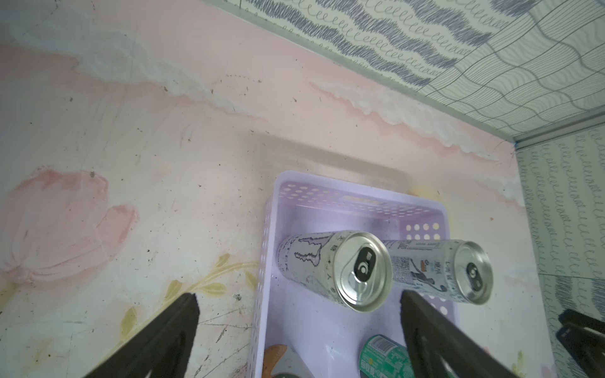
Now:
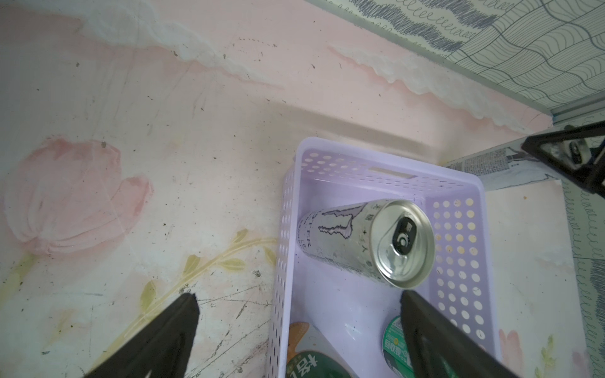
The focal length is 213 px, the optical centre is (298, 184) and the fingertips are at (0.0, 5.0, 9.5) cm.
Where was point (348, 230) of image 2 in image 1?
[317, 258]
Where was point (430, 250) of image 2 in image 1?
[388, 276]
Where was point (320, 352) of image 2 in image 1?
[295, 374]
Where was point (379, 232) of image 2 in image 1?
[342, 262]
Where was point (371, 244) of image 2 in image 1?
[335, 272]
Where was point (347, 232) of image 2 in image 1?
[316, 261]
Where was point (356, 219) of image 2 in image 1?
[323, 248]
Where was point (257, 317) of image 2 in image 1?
[236, 341]
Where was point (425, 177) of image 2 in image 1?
[395, 204]
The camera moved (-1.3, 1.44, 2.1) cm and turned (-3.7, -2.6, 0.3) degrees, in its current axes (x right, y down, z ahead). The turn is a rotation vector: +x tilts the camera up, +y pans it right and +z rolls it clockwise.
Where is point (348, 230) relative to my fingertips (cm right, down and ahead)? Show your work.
Same point in image 1: (317, 258)
Lens distortion: small
With the camera's turn undone = (317, 258) rotated by (3.7, 2.6, -0.3) degrees = (327, 243)
Parallax in x = 327 − 348 = -21 px
Pixels from centre = 327 − 298 = 29 px
Depth = (focal length × move right − pixels from centre × move ahead) ÷ parallax = (213 × (-1.3) − 29 × 2.1) ÷ (-21) = (-276.9 − 60.9) ÷ (-21) = -337.8 ÷ (-21) = 16.1 cm
Right of the camera ≈ 3.8 cm
Down from the camera ≈ 3.3 cm
Offset = (right, down, depth) − fingertips = (3.8, 3.3, 16.1) − (0.0, 5.0, 9.5) = (3.8, -1.7, 6.6) cm
Between the fingers? no
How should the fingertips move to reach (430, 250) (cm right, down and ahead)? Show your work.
Same point in image 1: (388, 276)
Lens distortion: small
With the camera's turn undone = (388, 276) rotated by (3.7, 2.6, -0.3) degrees = (398, 261)
Parallax in x = 398 − 430 = -32 px
Pixels from centre = 398 − 298 = 100 px
Depth = (focal length × move right − pixels from centre × move ahead) ÷ parallax = (213 × (-1.3) − 100 × 2.1) ÷ (-32) = (-276.9 − 210) ÷ (-32) = -486.9 ÷ (-32) = 15.2 cm
Right of the camera ≈ 9.5 cm
Down from the camera ≈ 4.4 cm
Offset = (right, down, depth) − fingertips = (9.5, 4.4, 15.2) − (0.0, 5.0, 9.5) = (9.5, -0.6, 5.7) cm
Between the fingers? no
